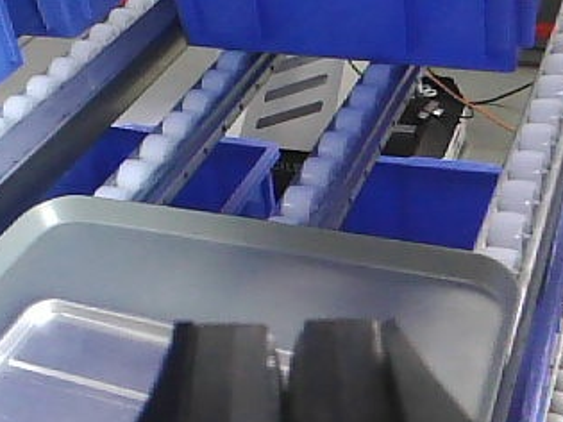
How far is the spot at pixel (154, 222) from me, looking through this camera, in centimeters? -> Approx. 60.4 cm.
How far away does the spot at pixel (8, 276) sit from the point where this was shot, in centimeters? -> Approx. 58.1 cm.
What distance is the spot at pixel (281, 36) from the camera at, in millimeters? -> Approx. 791 mm.
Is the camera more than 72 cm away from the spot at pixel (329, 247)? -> No.
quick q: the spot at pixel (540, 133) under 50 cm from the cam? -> No.
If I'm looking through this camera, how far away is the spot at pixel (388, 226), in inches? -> Approx. 57.7 in.
